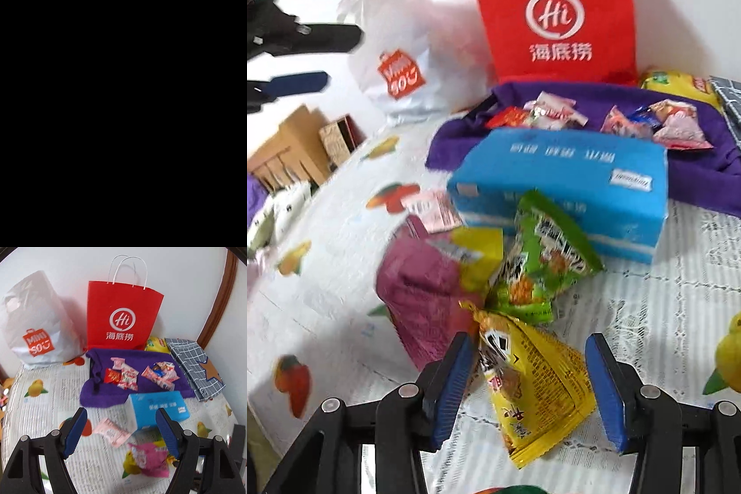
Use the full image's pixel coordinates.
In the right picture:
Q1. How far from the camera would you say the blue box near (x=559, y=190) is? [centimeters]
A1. 16.3

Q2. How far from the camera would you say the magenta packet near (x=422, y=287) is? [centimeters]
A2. 14.2

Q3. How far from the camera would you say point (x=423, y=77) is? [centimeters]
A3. 39.0

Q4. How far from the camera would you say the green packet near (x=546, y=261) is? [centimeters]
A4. 14.3

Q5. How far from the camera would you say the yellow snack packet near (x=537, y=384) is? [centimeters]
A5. 11.0

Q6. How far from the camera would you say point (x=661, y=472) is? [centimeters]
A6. 3.6

